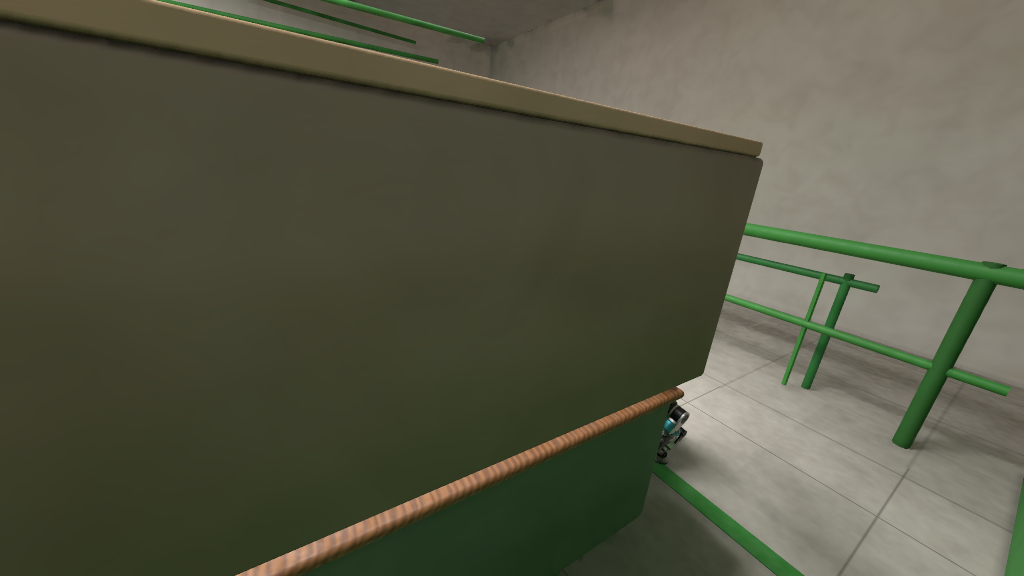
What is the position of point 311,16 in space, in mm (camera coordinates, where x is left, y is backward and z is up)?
(4829, -8764, 6539)

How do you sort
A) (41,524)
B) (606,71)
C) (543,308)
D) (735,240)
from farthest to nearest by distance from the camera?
(606,71)
(735,240)
(543,308)
(41,524)

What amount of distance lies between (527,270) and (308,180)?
1.561ft

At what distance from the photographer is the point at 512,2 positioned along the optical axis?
811.7 centimetres

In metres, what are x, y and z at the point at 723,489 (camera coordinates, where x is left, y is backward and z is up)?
(-1.284, -2.208, -1.223)

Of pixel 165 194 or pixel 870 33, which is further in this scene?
pixel 870 33

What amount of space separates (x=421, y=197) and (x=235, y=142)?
0.274m

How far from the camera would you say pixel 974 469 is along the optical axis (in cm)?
256.0

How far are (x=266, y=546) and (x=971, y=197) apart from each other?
21.296 ft

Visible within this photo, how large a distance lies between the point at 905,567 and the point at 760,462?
0.729m

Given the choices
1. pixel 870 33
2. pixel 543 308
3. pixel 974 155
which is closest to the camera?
pixel 543 308

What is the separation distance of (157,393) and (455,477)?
2.116 feet

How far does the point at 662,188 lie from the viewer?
40.80 inches

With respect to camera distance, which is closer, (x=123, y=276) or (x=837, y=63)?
(x=123, y=276)

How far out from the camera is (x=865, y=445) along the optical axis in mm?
2709

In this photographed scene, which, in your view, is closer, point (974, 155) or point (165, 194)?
point (165, 194)

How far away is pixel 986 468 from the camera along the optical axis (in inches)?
101.56

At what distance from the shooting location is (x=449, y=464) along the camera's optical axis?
3.003 ft

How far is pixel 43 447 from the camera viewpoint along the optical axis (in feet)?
1.616

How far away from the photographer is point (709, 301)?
140.0 cm

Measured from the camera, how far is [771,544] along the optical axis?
1893 millimetres

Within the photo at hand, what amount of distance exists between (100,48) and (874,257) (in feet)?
12.920

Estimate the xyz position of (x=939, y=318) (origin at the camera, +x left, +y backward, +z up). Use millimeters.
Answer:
(-4948, -4212, -353)
